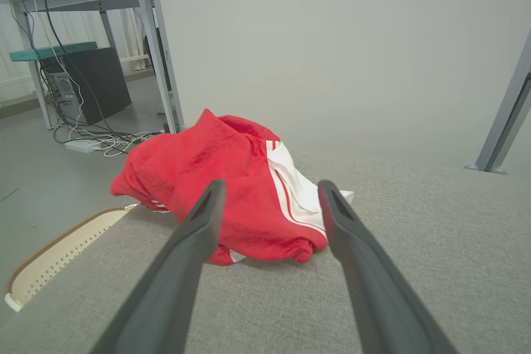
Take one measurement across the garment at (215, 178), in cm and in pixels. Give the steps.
True size ≈ 23.5 cm
Edge pixels: (155, 137), (318, 250)
Size in the image = √((318 − 155)² + (250 − 137)²) = 198 px
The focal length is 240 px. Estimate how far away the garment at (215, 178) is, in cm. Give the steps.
Depth = focal length × true size / size in the image = 240 × 23.5 / 198 = 28.5 cm
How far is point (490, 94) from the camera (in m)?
0.55
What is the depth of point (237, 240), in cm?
22.6
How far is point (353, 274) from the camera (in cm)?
6.7
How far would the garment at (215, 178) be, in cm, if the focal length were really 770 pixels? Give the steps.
Depth = focal length × true size / size in the image = 770 × 23.5 / 198 = 91.4 cm
